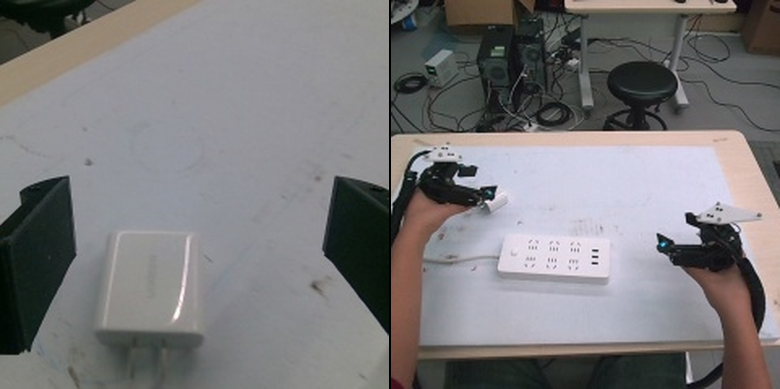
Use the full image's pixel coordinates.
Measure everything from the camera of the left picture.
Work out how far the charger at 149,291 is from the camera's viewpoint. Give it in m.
0.153 m
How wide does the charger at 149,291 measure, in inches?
1.7 in
